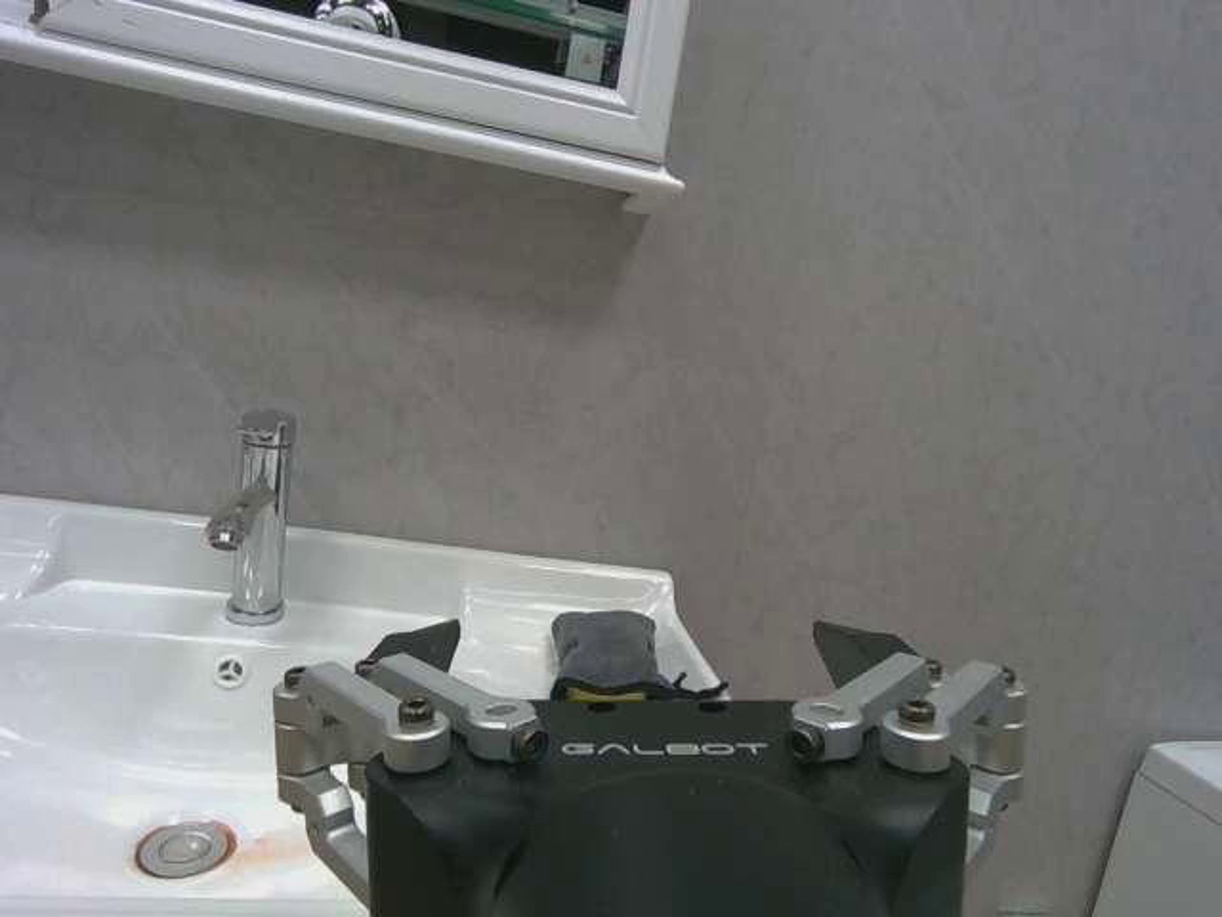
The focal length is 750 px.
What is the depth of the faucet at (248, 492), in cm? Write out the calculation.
Physical size: about 19.6 cm
Edges: (240, 623), (254, 412)
Size in pixels = sqrt((254 - 240)^2 + (623 - 412)^2) = 211 px
Distance = focal length * physical size / size in pixels = 750 * 19.6 / 211 = 69.7 cm
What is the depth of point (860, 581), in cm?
86.9
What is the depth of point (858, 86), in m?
0.765
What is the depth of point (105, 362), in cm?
69.5
